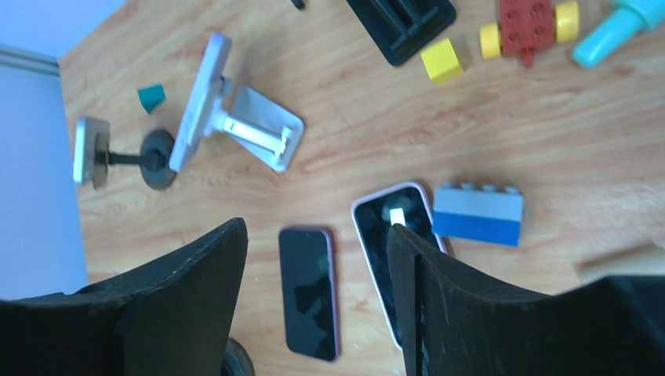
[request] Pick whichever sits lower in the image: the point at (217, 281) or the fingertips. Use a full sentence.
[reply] In the image, the point at (217, 281) appears lower than the fingertips.
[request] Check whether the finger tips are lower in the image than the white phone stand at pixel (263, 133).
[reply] Yes.
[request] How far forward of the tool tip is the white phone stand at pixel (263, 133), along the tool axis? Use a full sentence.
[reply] The along-axis distance from the fingertips to the white phone stand at pixel (263, 133) works out to 18.8cm.
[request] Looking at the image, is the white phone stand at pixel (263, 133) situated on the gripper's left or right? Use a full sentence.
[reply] Compared with the jaws, the white phone stand at pixel (263, 133) is off to the left.
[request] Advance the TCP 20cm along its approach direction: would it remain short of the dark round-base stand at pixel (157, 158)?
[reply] Yes.
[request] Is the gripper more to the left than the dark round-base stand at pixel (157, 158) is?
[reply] No.
